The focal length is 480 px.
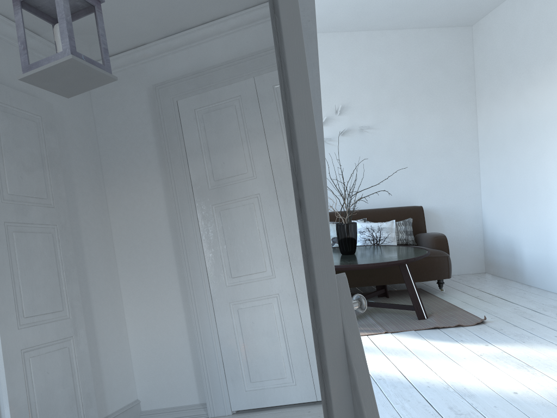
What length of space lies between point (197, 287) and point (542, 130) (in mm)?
4609

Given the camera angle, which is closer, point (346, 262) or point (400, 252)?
point (346, 262)

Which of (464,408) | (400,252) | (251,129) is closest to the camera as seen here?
(251,129)

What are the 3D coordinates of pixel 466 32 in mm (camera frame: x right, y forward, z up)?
(2131, 5453, 2096)

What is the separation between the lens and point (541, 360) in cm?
273

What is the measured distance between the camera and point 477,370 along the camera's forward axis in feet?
8.69

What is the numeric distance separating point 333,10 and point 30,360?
4850mm

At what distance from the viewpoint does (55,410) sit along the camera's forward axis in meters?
0.45

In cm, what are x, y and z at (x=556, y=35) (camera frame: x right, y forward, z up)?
(234, 406, 153)

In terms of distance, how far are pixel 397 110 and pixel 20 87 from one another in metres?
5.32

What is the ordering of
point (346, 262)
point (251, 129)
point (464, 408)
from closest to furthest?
1. point (251, 129)
2. point (464, 408)
3. point (346, 262)

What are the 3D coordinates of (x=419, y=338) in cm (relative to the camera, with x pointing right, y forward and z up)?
(96, 329, -82)

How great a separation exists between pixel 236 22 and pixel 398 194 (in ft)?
16.5

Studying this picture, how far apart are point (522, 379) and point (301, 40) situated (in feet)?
7.97

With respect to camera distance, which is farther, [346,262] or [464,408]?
[346,262]

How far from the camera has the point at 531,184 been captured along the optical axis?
15.0 feet

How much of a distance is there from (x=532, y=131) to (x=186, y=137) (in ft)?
15.4

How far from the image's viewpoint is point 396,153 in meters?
5.44

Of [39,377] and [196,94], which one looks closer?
[39,377]

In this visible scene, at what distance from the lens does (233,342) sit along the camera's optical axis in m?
0.57

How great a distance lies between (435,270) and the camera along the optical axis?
4512 mm

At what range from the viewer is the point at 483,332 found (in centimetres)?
332

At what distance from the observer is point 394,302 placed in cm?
439
